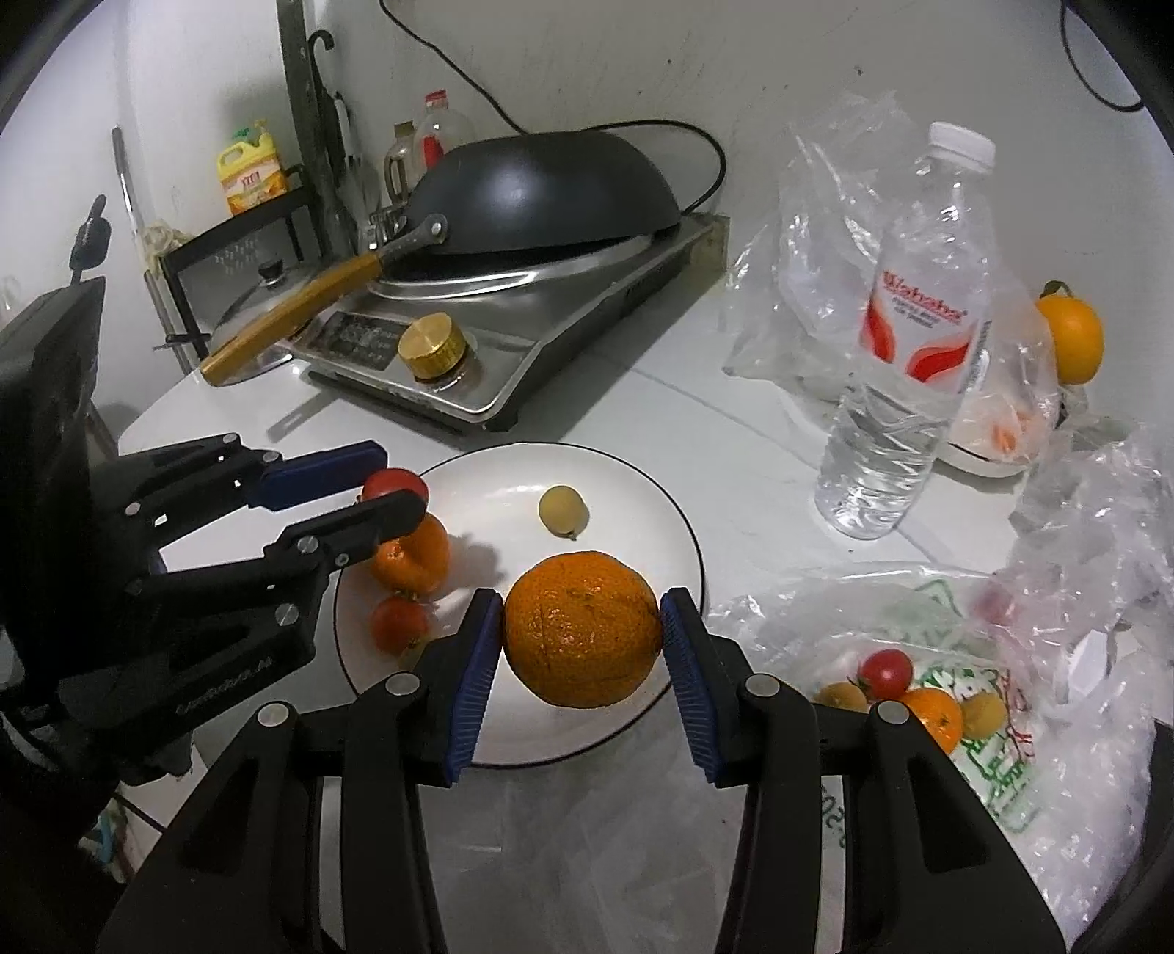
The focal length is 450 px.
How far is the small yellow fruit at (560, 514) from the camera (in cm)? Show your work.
Actual size ≈ 2.5 cm
Edge pixels: (546, 529), (580, 495)
Size in pixels = √((580 − 546)² + (529 − 495)²) = 48 px
Depth = focal length × actual size / size in pixels = 450 × 2.5 / 48 = 23.4 cm
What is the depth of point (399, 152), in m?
0.563
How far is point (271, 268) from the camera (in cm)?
48.6
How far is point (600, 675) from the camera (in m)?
0.102
